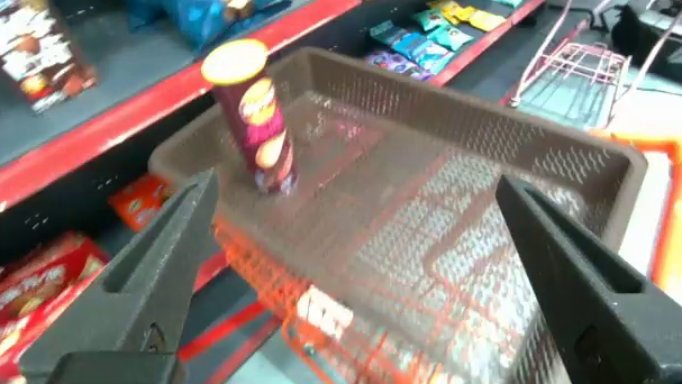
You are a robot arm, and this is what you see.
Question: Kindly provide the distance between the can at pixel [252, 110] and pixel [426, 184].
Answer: Approx. 254 mm

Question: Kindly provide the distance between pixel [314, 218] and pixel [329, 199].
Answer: Approx. 37 mm

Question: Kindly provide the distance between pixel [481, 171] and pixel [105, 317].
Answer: Approx. 511 mm

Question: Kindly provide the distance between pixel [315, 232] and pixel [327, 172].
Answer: Approx. 102 mm

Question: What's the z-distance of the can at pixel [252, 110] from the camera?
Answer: Approx. 389 mm

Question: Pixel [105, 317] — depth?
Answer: Approx. 66 mm

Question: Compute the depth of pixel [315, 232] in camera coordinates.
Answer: Approx. 469 mm

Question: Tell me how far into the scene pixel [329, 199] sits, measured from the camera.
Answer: Approx. 501 mm

